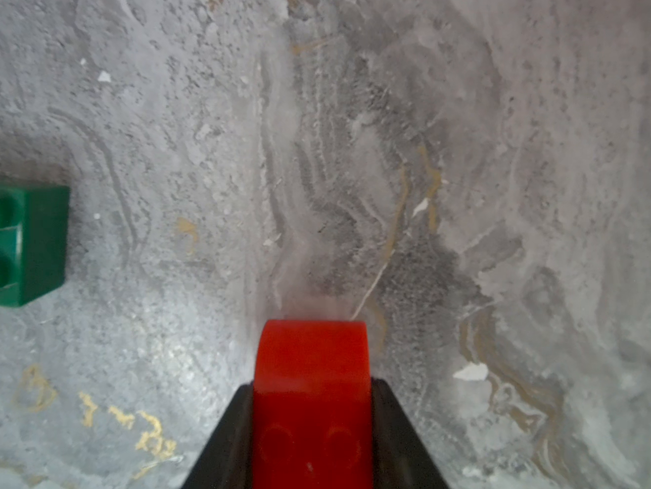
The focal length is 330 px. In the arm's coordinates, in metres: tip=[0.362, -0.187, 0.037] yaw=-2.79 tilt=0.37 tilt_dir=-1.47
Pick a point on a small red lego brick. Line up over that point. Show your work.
Small red lego brick: pixel (311, 449)
Spot straight below the gripper: (311, 395)
Offset right in the picture: about -0.002 m
Offset up in the picture: about 0.002 m
Picture right, in the arm's axes = (cos(yaw), sin(yaw)) = (cos(-2.79), sin(-2.79)) = (-0.939, -0.344)
Picture up, in the arm's axes = (-sin(yaw), cos(yaw)) = (0.344, -0.939)
Move = offset right * picture right + offset up * picture up = -0.002 * (-0.939, -0.344) + 0.002 * (0.344, -0.939) = (0.003, -0.001) m
Goal = tip + move = (0.362, -0.187) + (0.003, -0.001) = (0.365, -0.188) m
Length of the move = sqrt(0.003^2 + (-0.001)^2) = 0.003 m
Lined up before moving (within 0.02 m)? 0.003 < 0.02, so yes
